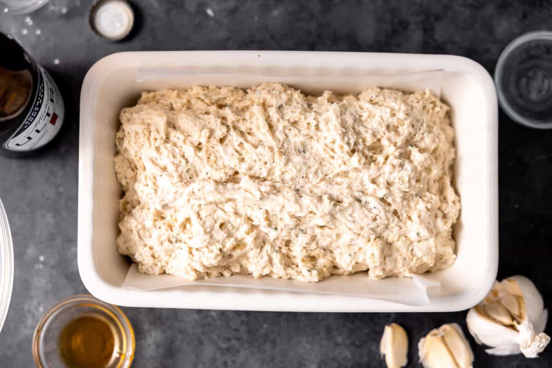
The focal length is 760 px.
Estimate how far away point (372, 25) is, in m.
0.540
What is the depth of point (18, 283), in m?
0.537
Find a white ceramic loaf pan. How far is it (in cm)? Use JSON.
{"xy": [307, 77], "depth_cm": 48.9}
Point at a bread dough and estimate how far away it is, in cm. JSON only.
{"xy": [286, 182], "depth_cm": 47.8}
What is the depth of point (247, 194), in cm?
47.2
